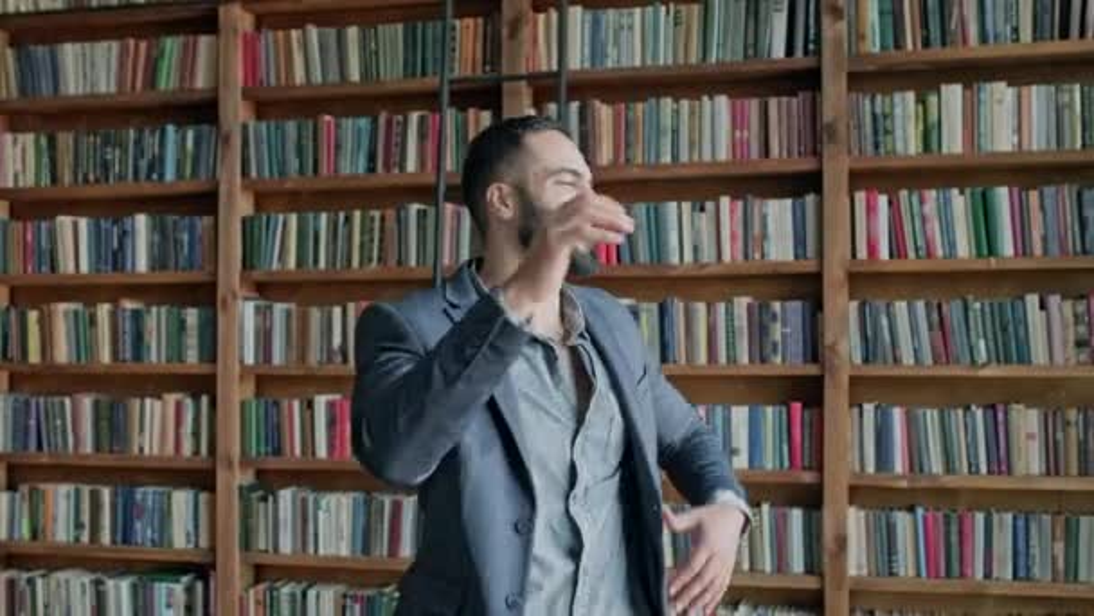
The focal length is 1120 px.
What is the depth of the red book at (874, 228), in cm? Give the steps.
Edges: (872, 190), (874, 259)
Real span ≈ 18.1 cm
Apparent span = √((874 - 872)² + (259 - 190)²) = 69 px
Distance from the camera = focal length × real span / apparent span = 1120 × 18.1 / 69 = 293.8 cm
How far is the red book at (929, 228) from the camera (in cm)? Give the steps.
Edges: (926, 190), (934, 258)
Real span ≈ 18.0 cm
Apparent span = √((934 - 926)² + (258 - 190)²) = 68 px
Distance from the camera = focal length × real span / apparent span = 1120 × 18.0 / 68 = 296.5 cm
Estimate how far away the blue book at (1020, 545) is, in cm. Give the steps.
Edges: (1020, 513), (1021, 578)
Real span ≈ 16.7 cm
Apparent span = √((1021 - 1020)² + (578 - 513)²) = 65 px
Distance from the camera = focal length × real span / apparent span = 1120 × 16.7 / 65 = 287.8 cm
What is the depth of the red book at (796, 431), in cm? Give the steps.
Edges: (795, 401), (795, 470)
Real span ≈ 18.4 cm
Apparent span = 470 - 401 = 69 px
Distance from the camera = focal length × real span / apparent span = 1120 × 18.4 / 69 = 298.7 cm
